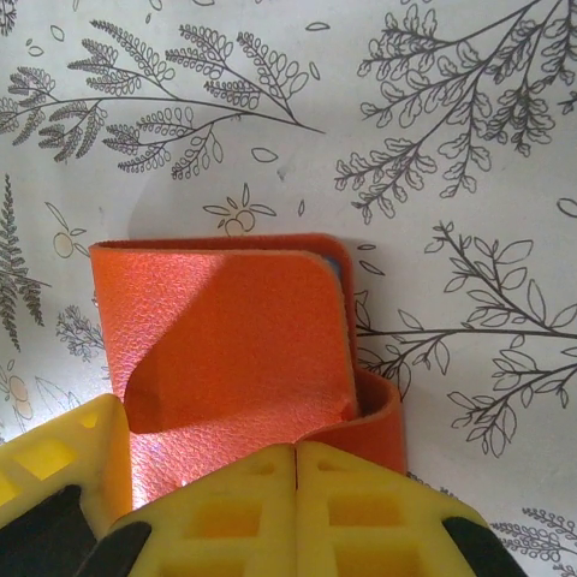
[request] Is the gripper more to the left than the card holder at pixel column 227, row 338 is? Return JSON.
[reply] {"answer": false}
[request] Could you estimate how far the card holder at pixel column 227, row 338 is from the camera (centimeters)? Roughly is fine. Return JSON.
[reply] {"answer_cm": 11}
